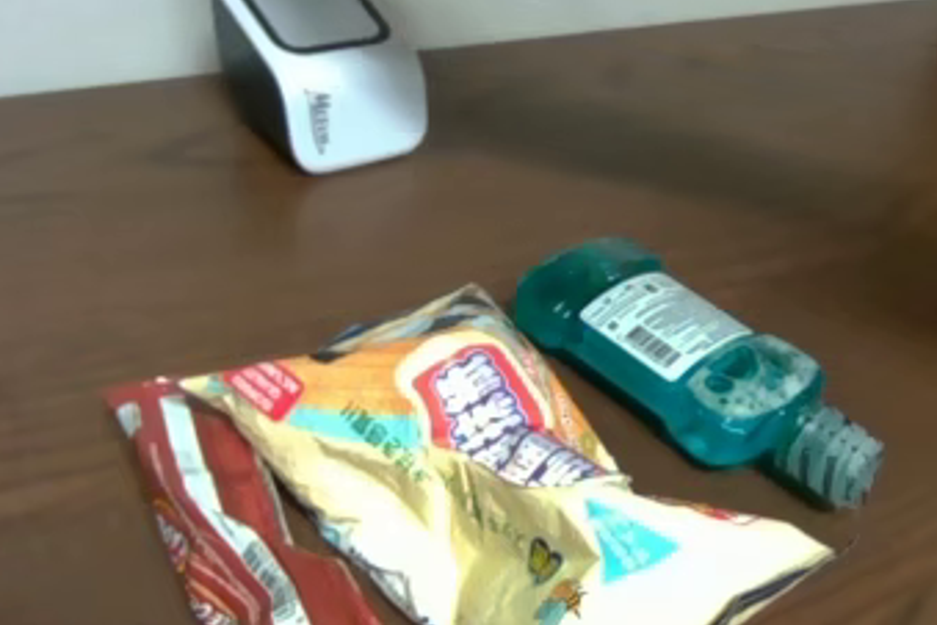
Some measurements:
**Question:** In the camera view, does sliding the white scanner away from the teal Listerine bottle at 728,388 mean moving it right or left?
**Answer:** left

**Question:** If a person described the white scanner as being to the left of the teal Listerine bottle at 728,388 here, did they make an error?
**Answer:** no

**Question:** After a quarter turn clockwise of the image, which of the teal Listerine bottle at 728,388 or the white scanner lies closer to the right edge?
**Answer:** the white scanner

